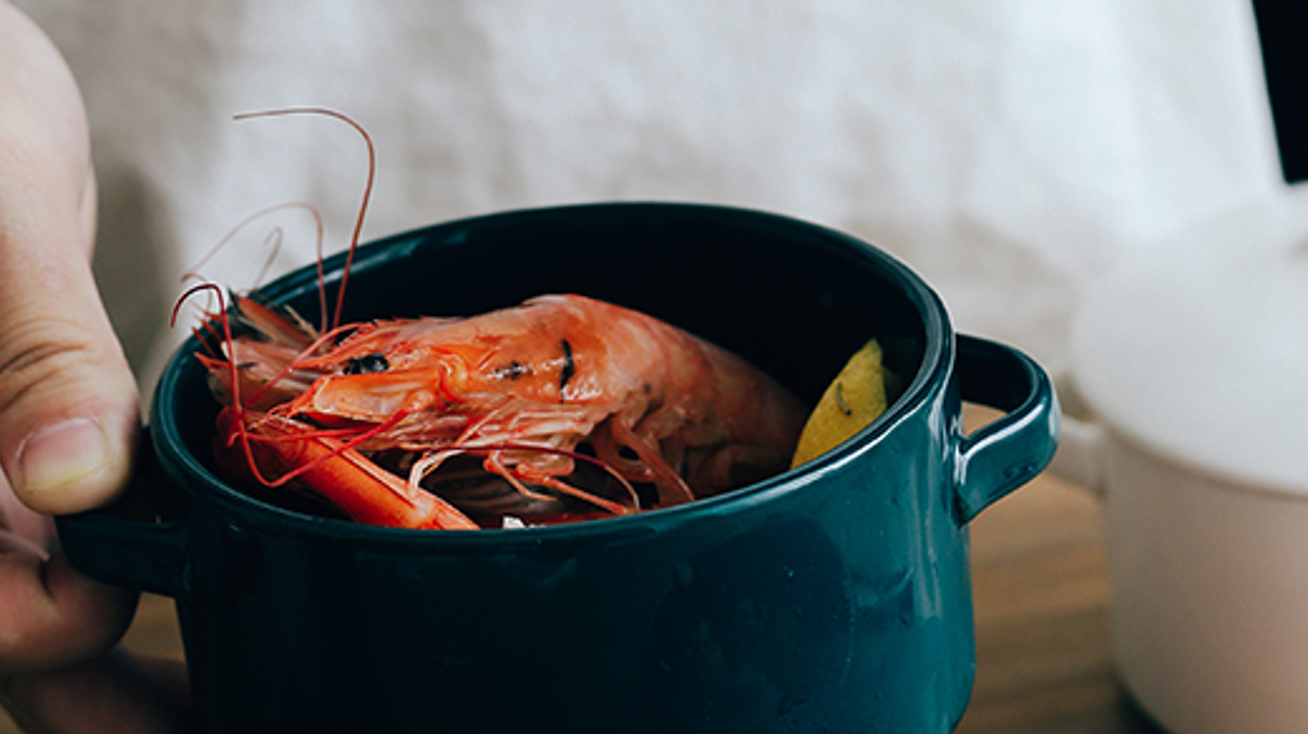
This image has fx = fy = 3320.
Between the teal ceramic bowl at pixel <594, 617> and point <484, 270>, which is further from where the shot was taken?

It's point <484, 270>.

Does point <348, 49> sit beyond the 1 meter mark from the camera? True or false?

False.

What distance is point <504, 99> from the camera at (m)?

That's 0.664 meters.

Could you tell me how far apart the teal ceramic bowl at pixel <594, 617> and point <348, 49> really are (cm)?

Roughly 27.3 centimeters.

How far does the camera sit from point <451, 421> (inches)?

Roughly 18.4 inches.

